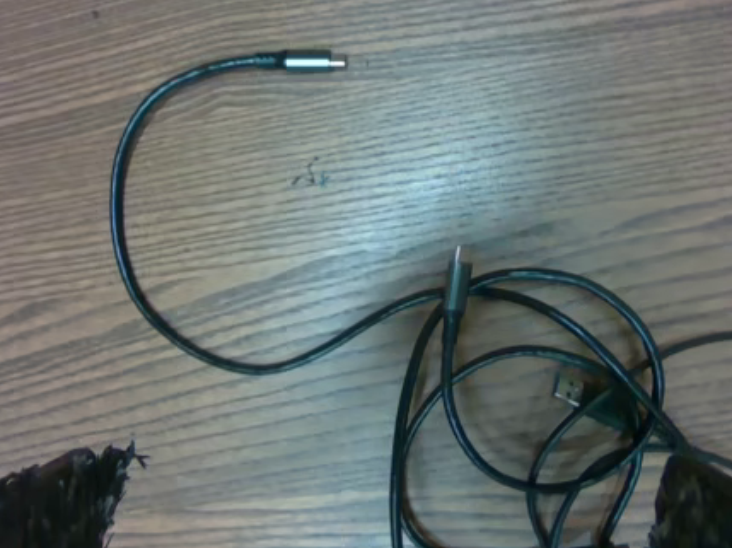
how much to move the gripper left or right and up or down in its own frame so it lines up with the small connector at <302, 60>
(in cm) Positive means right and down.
(-4.4, -5.6)
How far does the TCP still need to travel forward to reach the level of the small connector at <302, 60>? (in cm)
21.1
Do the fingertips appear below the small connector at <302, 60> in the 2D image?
yes
